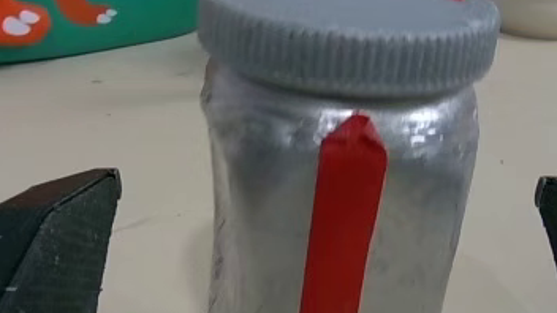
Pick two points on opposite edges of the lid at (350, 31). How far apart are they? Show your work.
Physical size: about 4.3 cm
Endpoints: (199, 17), (494, 45)
Size in pixels = sqrt((494 - 199)^2 + (45 - 17)^2) = 296 px
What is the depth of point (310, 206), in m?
0.089
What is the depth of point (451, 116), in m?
0.090
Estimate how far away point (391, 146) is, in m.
0.086
